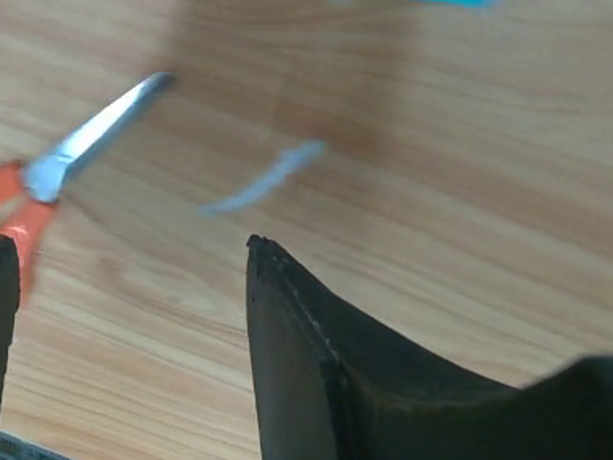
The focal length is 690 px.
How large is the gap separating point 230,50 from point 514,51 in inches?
2.14

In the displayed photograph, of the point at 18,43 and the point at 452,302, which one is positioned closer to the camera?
the point at 18,43

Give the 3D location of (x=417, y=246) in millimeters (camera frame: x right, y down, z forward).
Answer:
(23, 3, 162)

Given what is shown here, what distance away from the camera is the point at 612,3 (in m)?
0.135

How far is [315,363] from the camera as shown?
0.273 feet

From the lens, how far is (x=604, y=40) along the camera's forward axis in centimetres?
13.8

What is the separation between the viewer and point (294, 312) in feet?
0.331

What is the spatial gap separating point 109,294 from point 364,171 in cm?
7.2

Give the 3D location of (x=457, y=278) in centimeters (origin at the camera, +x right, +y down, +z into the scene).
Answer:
(3.2, 1.0, 16.6)

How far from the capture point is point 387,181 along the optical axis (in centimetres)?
15.4

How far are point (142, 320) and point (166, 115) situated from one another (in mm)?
58

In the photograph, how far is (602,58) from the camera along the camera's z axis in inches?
5.51

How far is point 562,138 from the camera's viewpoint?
148 millimetres

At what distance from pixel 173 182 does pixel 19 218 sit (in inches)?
1.64

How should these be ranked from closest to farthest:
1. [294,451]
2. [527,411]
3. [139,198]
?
[527,411]
[294,451]
[139,198]

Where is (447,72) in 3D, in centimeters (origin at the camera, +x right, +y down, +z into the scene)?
(2.7, -3.1, 14.2)

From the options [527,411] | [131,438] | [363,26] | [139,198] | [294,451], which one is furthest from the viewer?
[131,438]

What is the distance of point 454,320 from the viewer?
0.562 feet

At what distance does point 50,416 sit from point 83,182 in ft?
0.264

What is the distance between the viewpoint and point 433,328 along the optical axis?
173 millimetres

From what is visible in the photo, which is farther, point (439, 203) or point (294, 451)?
point (439, 203)

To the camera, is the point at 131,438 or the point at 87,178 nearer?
the point at 87,178

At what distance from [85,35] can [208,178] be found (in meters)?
0.042
